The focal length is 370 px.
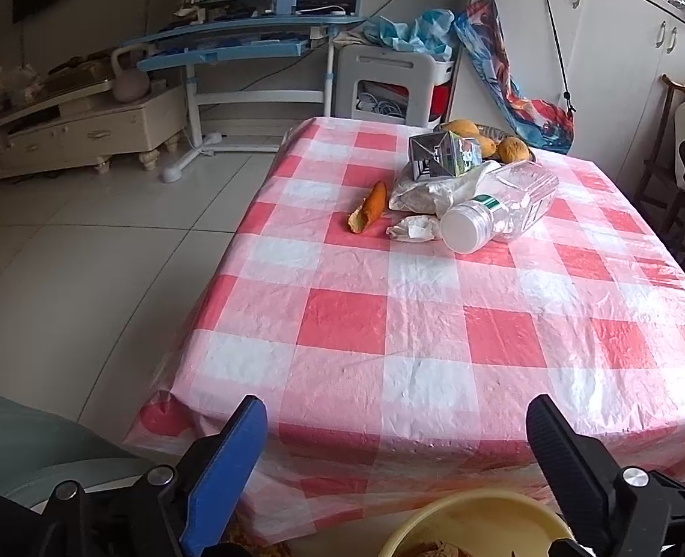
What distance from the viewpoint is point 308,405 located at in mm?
199

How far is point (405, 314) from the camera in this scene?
0.257 m

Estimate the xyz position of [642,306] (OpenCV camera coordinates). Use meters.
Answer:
(0.280, 0.022, 0.265)

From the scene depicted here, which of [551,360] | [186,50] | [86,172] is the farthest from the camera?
[86,172]

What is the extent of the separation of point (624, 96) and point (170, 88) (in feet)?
6.043

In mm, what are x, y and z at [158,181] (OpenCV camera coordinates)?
(-746, -389, 1329)

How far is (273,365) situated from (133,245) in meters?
1.024

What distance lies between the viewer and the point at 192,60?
0.928 meters

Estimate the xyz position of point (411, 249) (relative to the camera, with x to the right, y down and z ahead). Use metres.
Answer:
(0.059, -0.025, 0.314)

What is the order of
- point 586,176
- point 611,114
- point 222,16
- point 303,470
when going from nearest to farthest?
1. point 303,470
2. point 586,176
3. point 611,114
4. point 222,16

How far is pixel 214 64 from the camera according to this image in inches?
54.45

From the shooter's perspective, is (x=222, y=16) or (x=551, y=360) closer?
(x=551, y=360)

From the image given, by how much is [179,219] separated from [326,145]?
0.834m

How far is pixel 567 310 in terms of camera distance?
0.263 metres

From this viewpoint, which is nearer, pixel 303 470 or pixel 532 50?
pixel 303 470

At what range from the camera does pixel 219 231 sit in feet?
3.549

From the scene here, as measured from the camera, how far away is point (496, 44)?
99.3 cm

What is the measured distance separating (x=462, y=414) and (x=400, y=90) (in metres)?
1.232

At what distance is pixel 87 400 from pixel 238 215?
2.355 ft

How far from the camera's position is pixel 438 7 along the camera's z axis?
1152 mm

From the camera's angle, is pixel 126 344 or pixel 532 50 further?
pixel 532 50

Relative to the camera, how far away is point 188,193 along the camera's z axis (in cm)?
125.0

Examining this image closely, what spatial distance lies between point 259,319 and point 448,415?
5.40 inches
